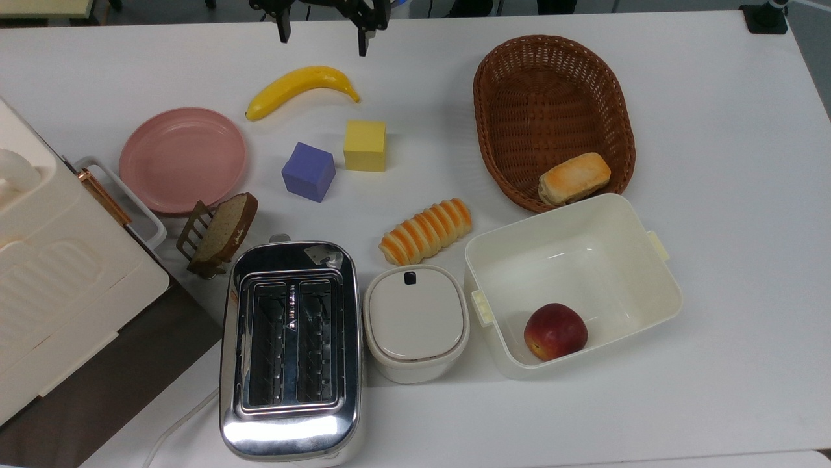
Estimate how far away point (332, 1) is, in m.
0.595
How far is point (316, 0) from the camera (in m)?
0.605
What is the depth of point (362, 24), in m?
0.621
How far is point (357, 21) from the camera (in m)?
0.619
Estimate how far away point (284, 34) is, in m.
0.656
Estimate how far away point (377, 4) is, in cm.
59.5
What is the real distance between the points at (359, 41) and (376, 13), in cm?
4.6
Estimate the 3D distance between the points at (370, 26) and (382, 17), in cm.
2.4
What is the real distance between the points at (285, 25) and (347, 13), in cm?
8.9
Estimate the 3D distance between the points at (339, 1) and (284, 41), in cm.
10.1
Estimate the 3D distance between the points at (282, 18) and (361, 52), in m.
0.093
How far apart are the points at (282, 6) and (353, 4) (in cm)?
7.7
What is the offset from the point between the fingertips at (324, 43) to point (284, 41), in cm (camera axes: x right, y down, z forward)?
-4.4, 0.0, -0.7
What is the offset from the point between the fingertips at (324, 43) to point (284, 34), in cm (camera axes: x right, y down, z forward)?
-4.3, -0.6, -1.5
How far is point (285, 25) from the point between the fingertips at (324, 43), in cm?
4.6
